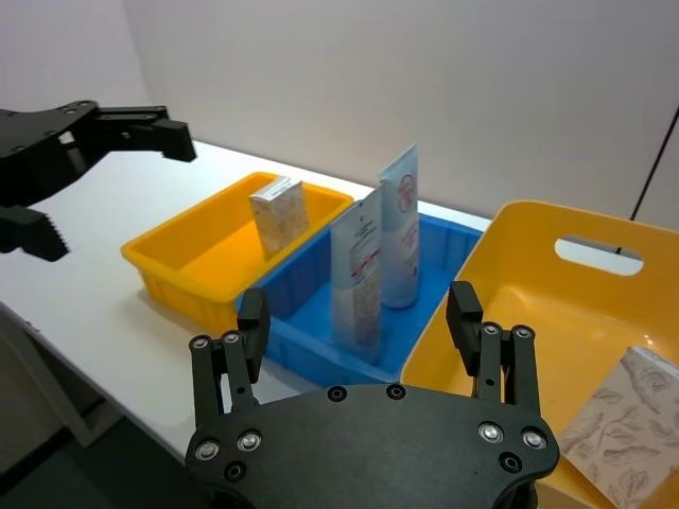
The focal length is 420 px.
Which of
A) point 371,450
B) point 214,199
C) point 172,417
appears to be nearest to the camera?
point 371,450

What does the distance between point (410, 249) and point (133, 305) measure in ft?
1.126

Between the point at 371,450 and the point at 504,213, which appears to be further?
the point at 504,213

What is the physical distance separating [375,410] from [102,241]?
2.039 feet

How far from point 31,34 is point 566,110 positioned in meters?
0.893

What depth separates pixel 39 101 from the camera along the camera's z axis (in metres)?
0.796

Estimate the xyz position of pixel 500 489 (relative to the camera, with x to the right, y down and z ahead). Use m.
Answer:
(0.036, 0.053, 0.093)

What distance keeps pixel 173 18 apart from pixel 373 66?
41.9cm

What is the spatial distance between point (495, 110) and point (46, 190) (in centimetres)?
47.7

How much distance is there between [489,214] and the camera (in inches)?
23.50

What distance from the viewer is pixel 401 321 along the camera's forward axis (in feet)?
1.467

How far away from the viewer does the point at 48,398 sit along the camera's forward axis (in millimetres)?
1033

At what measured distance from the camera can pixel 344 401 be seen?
0.119 metres

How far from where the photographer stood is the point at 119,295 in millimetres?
524

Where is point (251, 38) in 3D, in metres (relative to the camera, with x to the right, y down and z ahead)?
(-0.143, -0.341, 0.658)

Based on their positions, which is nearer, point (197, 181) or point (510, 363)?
point (510, 363)

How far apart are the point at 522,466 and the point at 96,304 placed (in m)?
0.541

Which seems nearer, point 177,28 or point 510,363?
point 510,363

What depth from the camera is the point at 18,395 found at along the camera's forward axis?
0.999m

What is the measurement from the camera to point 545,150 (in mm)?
500

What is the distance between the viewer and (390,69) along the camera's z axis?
55.5 centimetres

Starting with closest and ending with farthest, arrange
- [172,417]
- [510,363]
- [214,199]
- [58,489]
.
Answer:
[510,363] < [172,417] < [214,199] < [58,489]

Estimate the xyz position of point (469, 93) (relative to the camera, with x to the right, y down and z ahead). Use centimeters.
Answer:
(15.8, -19.7, 51.4)
